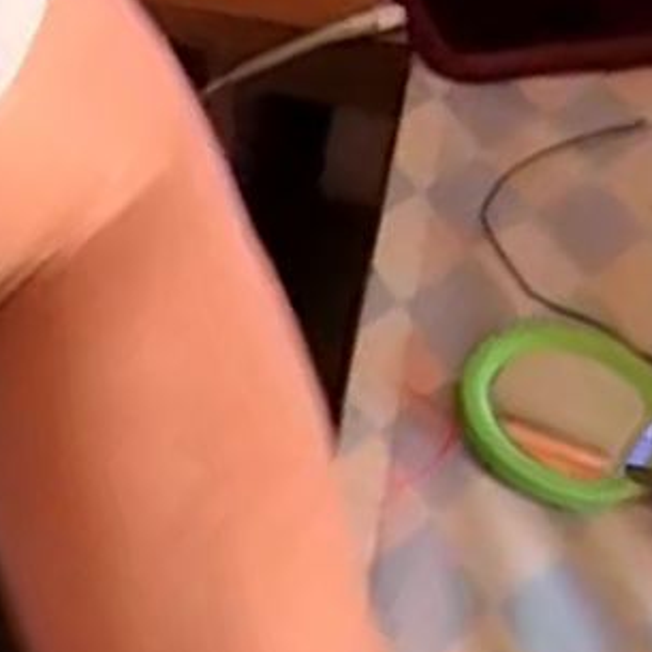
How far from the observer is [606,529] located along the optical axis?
495 millimetres

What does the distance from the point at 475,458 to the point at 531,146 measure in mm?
160

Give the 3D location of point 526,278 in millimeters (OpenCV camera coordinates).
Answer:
(68, -16, 566)

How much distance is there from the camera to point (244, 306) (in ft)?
1.050

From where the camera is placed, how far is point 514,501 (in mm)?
500

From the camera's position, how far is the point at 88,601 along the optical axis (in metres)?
0.295

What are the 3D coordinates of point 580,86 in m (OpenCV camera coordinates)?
(0.099, -0.094, 0.645)

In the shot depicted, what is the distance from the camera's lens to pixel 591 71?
65.9 cm

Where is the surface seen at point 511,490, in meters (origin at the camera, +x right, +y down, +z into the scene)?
(0.055, 0.049, 0.503)

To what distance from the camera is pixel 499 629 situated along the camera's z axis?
0.470 meters

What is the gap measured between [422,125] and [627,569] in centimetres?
20.7

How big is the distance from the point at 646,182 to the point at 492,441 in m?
0.150

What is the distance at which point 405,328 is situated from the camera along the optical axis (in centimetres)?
55.0

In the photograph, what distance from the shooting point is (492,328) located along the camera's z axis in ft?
1.793

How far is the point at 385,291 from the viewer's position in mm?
564
